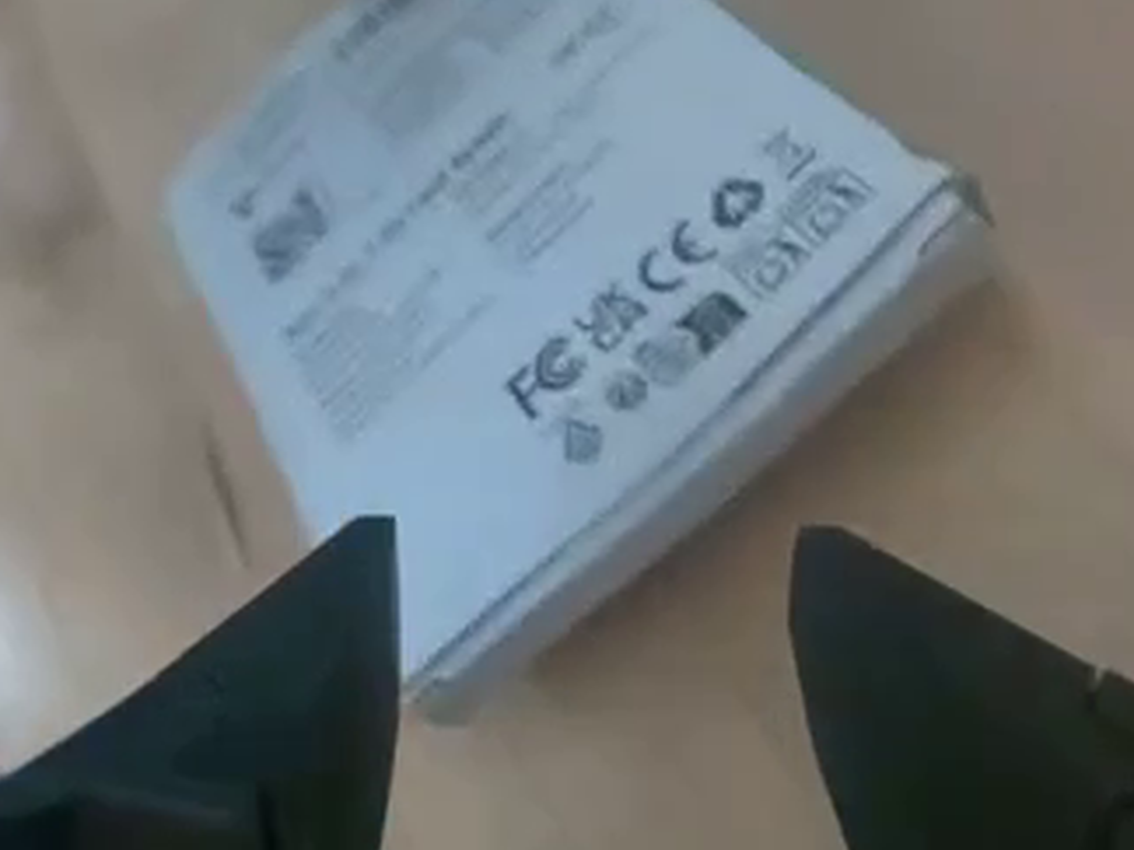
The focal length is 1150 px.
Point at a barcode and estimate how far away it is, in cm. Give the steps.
Position in the image: (292, 236)
Edge pixels: (259, 265), (321, 203)
Apparent size = √((321 - 259)² + (265 - 203)²) = 88 px
Real size ≈ 1.4 cm
Distance from the camera = focal length × real size / apparent size = 1150 × 1.4 / 88 = 18.3 cm
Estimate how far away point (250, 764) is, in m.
0.06
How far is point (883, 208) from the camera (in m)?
0.12
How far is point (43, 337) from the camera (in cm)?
23.1
